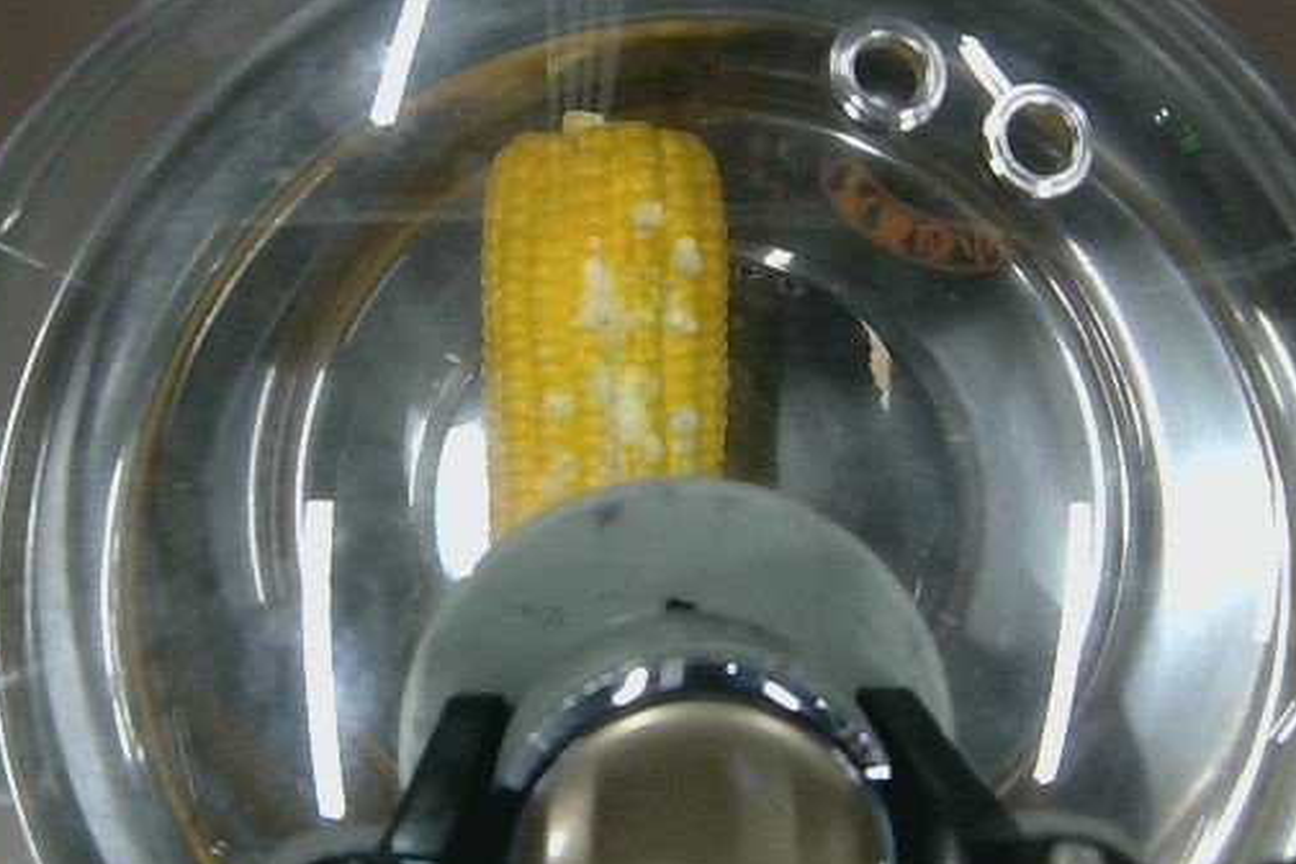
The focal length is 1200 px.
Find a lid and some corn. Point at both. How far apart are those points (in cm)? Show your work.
Lid: at (1065, 335), depth ≈ 25.2 cm
Corn: at (603, 245), depth ≈ 23.1 cm
Difference across the image ≈ 9.9 cm
Depth difference = 25.2 − 23.1 = 2.1 cm
Distance = √(difference across the image² + depth difference²) = √(9.9² + 2.1²) = 10.1 cm
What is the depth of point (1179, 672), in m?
0.235
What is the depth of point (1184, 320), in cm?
21.3
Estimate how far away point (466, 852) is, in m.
0.119
